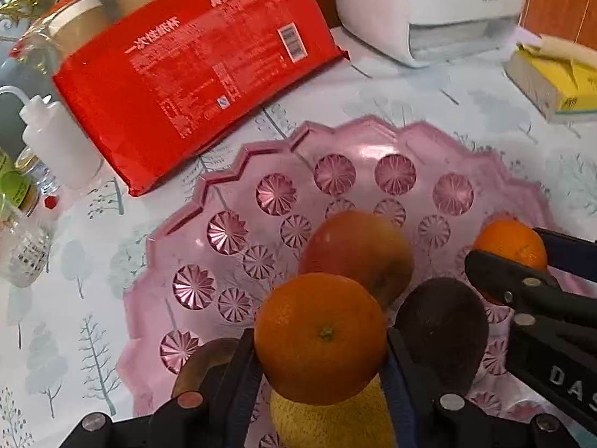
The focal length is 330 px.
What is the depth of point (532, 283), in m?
0.10
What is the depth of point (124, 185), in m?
0.31
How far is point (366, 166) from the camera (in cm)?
22.7
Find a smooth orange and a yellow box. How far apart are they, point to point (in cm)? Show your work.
Smooth orange: pixel (319, 328), depth ≈ 9.6 cm
Yellow box: pixel (567, 90), depth ≈ 25.4 cm
Gap in the image plane ≈ 34.6 cm
Depth gap = 25.4 - 9.6 = 15.8 cm
Total distance = √(gap in the image plane² + depth gap²) = √(34.6² + 15.8²) = 38.0 cm
